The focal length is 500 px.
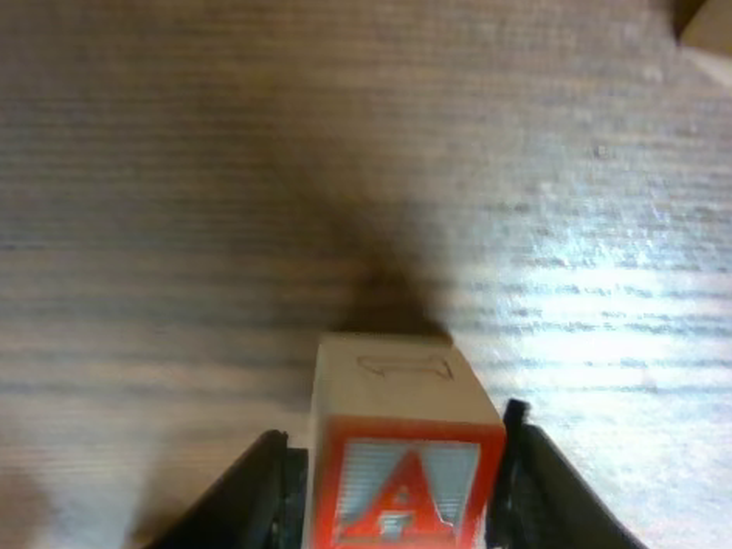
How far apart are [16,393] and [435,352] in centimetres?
9.2

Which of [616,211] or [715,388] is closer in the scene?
[616,211]

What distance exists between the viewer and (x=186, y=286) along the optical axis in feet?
0.326

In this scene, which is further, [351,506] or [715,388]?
[715,388]

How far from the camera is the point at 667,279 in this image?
10.8 centimetres

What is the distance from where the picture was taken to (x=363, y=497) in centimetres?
7.5

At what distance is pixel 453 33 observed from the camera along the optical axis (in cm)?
7.9

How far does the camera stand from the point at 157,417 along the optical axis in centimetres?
11.8

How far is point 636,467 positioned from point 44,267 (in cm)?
15.8

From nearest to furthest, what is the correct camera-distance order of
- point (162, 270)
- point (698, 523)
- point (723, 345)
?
point (162, 270) → point (723, 345) → point (698, 523)

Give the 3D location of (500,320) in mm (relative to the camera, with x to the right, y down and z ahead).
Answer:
(30, 10, 111)

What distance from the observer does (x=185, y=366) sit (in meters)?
0.110

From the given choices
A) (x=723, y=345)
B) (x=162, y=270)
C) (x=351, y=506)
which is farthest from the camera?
(x=723, y=345)

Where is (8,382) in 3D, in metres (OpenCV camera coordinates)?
(-0.078, 0.023, 0.109)

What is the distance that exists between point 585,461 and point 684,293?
5.7cm

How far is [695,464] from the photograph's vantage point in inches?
5.74

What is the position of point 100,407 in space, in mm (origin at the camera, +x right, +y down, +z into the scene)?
(-61, 30, 114)

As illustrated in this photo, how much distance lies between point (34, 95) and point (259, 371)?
0.067 m

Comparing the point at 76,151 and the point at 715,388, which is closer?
the point at 76,151

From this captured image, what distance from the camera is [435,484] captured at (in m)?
0.076

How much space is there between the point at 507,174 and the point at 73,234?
0.080 metres

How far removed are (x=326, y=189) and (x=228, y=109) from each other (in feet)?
0.070

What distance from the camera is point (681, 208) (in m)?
0.099
